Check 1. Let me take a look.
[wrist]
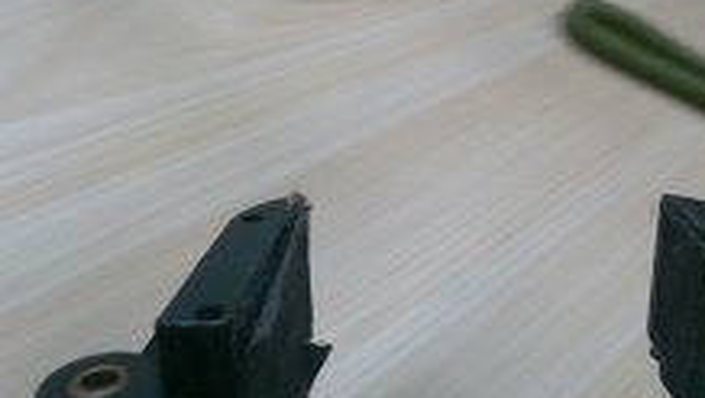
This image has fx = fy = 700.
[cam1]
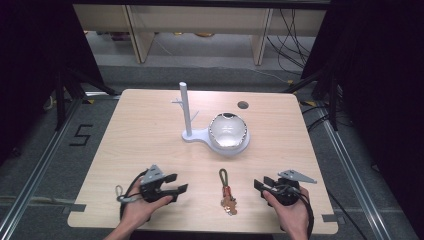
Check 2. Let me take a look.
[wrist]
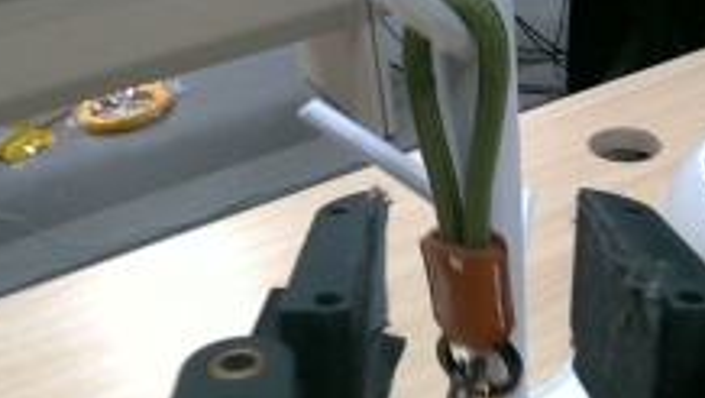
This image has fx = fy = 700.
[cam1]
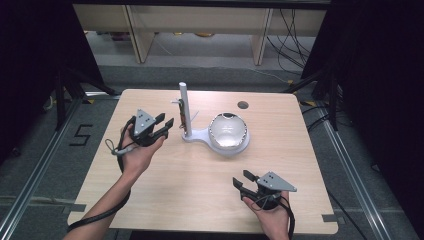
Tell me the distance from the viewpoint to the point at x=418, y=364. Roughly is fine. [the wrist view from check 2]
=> Maybe 33 cm.
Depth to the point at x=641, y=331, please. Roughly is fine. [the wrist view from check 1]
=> Looks like 15 cm.
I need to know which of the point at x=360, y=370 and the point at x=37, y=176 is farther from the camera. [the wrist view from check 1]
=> The farther one is the point at x=37, y=176.
